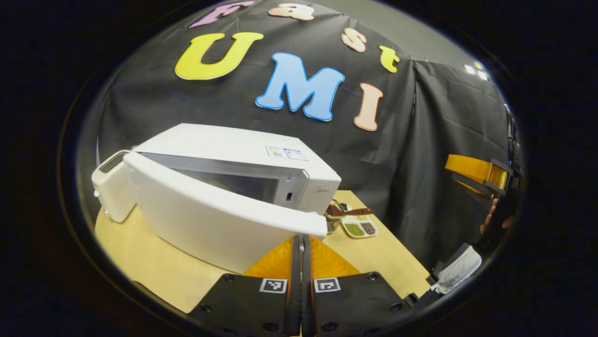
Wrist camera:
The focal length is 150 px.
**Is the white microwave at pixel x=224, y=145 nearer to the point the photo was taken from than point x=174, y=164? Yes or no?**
no

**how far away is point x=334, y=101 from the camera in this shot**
61.1 cm

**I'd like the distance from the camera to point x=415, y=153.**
72.9 cm

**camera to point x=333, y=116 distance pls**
64.2 cm

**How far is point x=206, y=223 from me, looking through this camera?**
14.0 cm

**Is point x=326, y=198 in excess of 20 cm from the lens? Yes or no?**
yes

